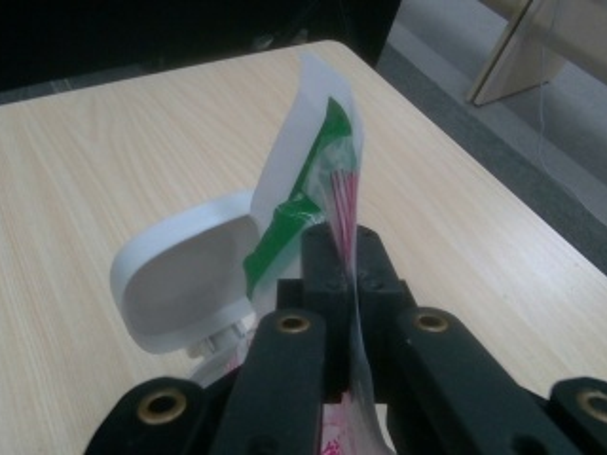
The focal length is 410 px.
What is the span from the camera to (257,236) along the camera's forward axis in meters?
0.161

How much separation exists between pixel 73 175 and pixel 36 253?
0.081 metres

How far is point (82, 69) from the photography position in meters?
0.719

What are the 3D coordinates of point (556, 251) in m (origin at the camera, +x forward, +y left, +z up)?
(0.404, -0.247, -0.023)

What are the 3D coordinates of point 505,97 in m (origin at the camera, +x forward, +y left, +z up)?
(1.704, -0.832, 0.536)

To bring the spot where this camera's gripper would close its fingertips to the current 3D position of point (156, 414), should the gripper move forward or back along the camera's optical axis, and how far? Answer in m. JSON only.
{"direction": "back", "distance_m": 0.056}

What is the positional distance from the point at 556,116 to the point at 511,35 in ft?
1.613

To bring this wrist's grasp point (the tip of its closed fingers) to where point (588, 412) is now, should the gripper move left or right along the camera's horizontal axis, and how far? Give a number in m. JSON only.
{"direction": "right", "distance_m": 0.031}

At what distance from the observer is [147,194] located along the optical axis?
0.360m

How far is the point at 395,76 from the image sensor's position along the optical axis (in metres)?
1.669

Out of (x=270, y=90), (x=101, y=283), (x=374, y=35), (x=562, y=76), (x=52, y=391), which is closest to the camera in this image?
(x=52, y=391)

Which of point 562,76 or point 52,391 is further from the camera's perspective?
point 562,76

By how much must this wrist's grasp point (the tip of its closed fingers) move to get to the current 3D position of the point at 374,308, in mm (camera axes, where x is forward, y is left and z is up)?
(-34, -6, -9)

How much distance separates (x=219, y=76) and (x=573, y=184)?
56.62 inches

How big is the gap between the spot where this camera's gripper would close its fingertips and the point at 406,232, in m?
0.288

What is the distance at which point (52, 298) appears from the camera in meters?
0.292

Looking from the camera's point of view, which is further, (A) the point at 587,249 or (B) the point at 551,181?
(B) the point at 551,181

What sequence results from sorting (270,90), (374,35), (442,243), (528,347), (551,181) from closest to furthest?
(528,347)
(442,243)
(270,90)
(374,35)
(551,181)

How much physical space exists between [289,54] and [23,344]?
1.401 ft

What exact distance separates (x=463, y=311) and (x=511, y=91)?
5.336ft

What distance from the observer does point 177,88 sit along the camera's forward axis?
1.474 ft

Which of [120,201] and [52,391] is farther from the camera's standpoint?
[120,201]

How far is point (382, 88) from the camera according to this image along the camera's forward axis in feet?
1.691

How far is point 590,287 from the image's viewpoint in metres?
0.384

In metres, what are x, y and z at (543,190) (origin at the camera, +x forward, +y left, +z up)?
(1.412, -0.818, 0.126)

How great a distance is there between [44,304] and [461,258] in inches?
13.46

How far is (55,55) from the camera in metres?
0.681
